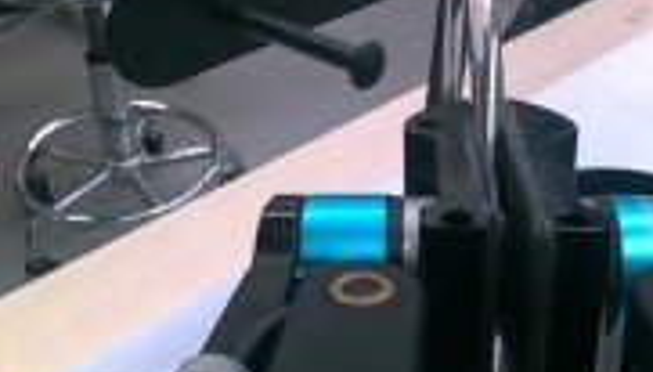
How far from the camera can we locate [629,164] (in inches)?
16.88

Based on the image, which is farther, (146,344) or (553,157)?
(146,344)

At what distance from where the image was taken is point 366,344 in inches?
2.62

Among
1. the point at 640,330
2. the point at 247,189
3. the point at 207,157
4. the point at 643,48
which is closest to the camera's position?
the point at 640,330

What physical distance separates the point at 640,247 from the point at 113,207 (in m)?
1.295

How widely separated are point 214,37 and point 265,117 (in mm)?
1435

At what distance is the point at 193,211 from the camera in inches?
16.71

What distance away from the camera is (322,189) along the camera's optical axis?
43.5cm

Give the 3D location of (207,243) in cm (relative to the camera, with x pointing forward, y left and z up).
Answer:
(40.0, 5.8, -2.8)

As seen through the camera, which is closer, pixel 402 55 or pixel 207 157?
pixel 207 157

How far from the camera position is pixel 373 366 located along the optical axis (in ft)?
0.209

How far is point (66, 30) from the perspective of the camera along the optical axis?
1888 mm

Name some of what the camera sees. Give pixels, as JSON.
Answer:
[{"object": "metal key ring", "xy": [470, 16]}]

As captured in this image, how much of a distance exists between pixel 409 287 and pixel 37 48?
188.0 cm

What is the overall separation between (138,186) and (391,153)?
903 millimetres

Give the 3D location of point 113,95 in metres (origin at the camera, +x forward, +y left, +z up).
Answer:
(1.191, 0.308, 0.134)

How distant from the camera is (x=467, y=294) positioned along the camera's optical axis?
83mm

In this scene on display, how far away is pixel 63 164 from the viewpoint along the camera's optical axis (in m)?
1.434
